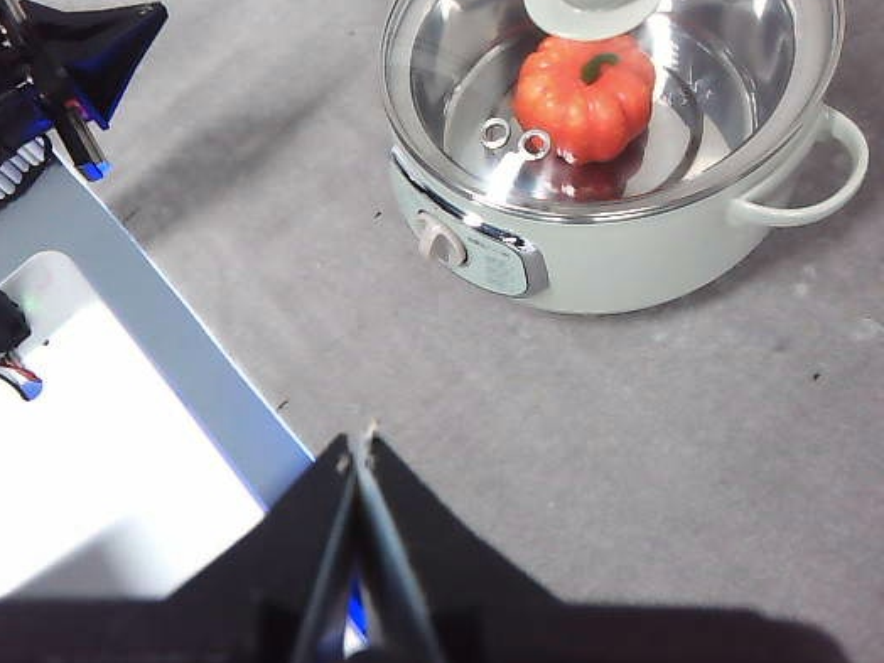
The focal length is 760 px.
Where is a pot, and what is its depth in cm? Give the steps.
Pixel: (646, 242)
Edges: (385, 109), (837, 109)
Size in pixels = 837 - 385 = 452 px
Real size ≈ 23.0 cm
Distance from the camera = focal length × real size / size in pixels = 760 × 23.0 / 452 = 38.7 cm
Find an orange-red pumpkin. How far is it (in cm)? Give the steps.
Pixel: (586, 91)
Edges: (510, 102), (652, 102)
Size in pixels = 652 - 510 = 142 px
Real size ≈ 8.2 cm
Distance from the camera = focal length × real size / size in pixels = 760 × 8.2 / 142 = 43.9 cm
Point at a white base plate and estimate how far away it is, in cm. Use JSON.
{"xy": [7, 459], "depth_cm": 56.0}
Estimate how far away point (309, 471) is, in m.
0.111
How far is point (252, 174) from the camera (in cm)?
61.4
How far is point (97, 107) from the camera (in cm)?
46.9
